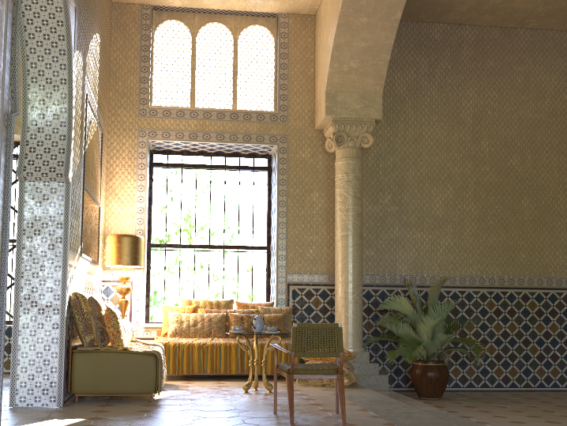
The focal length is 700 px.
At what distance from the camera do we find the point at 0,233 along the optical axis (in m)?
6.06

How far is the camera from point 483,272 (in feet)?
51.8

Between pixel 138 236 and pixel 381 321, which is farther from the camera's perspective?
pixel 381 321

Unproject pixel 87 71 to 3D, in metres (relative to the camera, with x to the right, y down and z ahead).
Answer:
(-3.22, -2.31, 11.48)

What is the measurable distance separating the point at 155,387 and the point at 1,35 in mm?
5628

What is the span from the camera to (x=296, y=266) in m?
15.1

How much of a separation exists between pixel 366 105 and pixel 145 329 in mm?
6561

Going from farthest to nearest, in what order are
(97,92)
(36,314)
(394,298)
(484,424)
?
(394,298) > (97,92) > (484,424) > (36,314)

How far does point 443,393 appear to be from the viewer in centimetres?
1485

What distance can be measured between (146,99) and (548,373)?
10.7 metres

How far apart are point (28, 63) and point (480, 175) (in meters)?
10.3

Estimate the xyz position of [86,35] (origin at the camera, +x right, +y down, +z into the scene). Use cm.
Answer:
(-318, -286, 1132)

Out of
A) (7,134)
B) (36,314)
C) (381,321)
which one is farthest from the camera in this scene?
(381,321)

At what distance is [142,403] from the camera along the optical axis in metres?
9.87

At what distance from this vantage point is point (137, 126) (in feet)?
49.4

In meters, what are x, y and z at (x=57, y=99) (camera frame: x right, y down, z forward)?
(-3.19, -1.59, 9.84)

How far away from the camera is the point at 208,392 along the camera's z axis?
1134 cm

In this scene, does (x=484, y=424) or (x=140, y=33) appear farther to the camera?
(x=140, y=33)

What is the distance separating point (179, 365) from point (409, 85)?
26.5 feet

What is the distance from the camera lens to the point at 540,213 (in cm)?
1617

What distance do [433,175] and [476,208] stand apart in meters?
1.23

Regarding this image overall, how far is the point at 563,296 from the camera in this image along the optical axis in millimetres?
15981

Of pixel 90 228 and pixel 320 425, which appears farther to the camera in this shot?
pixel 90 228
